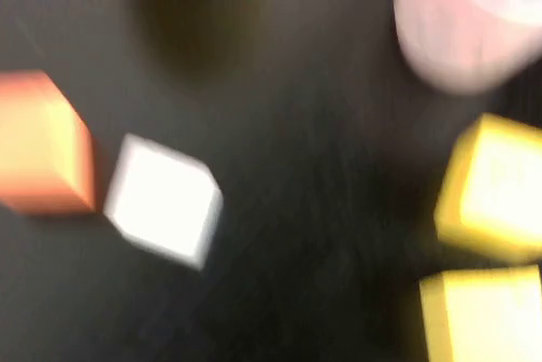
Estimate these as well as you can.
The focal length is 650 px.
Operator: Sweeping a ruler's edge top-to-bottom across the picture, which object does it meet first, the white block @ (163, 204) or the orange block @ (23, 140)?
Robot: the orange block
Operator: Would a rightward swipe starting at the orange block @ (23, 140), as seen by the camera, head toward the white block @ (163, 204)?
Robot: yes
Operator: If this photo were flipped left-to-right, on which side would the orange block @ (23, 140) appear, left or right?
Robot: right
